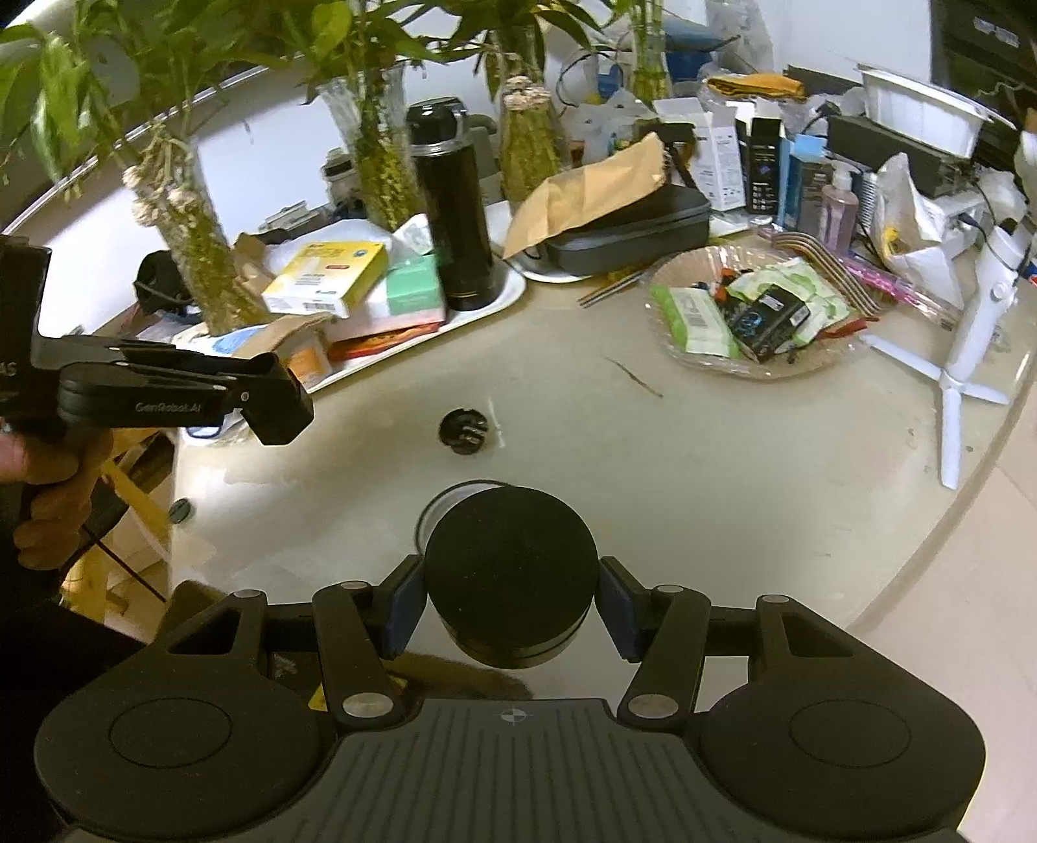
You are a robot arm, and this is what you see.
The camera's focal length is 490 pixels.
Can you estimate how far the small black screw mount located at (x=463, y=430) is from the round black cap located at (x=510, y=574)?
Approximately 26.7 cm.
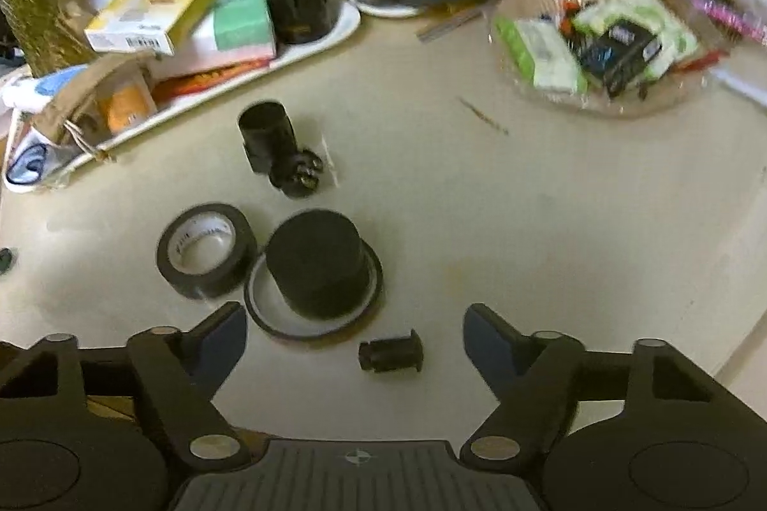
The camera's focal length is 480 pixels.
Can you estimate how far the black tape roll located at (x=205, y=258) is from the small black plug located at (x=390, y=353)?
Approximately 15.8 cm.
